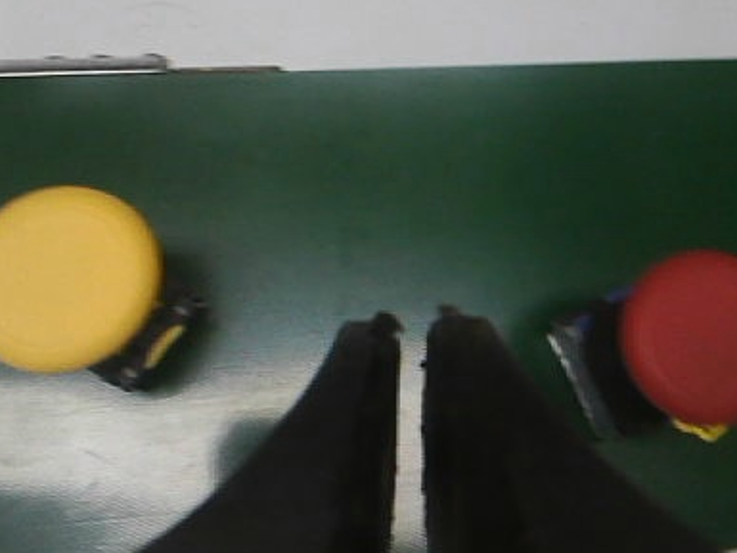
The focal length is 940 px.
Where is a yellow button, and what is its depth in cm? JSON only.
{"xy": [60, 270], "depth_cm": 21.4}
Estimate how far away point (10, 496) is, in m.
0.245
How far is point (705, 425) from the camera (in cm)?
21.5
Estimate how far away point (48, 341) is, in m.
0.210
